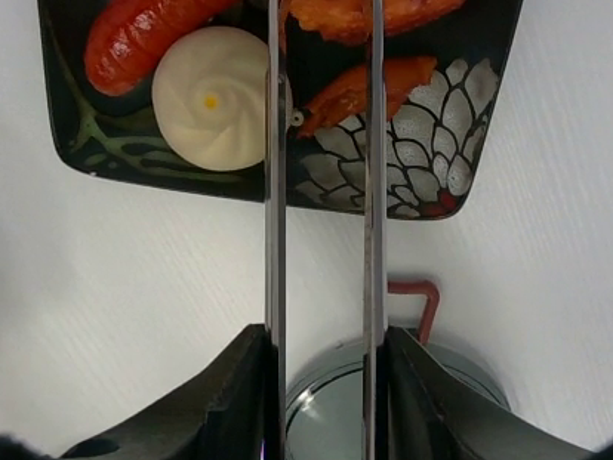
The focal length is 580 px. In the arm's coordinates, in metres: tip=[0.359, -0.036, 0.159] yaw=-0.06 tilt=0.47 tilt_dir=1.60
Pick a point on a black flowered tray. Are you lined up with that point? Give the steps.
Black flowered tray: at (107, 138)
Where the gripper would land: (341, 199)
Error right in the picture: about -0.107 m
Error up in the picture: about 0.028 m
Picture right, in the arm's axes = (cos(yaw), sin(yaw)) = (cos(-0.06), sin(-0.06)) = (0.998, -0.060)
Picture up, in the arm's axes = (-sin(yaw), cos(yaw)) = (0.060, 0.998)
Move = error right * picture right + error up * picture up = -0.107 * (0.998, -0.060) + 0.028 * (0.060, 0.998) = (-0.105, 0.034) m
Target = tip + move = (0.359, -0.036) + (-0.105, 0.034) = (0.254, -0.002) m
Distance to move = sqrt((-0.105)^2 + 0.034^2) = 0.110 m
Lined up (within 0.02 m)? 0.110 >= 0.02, so no
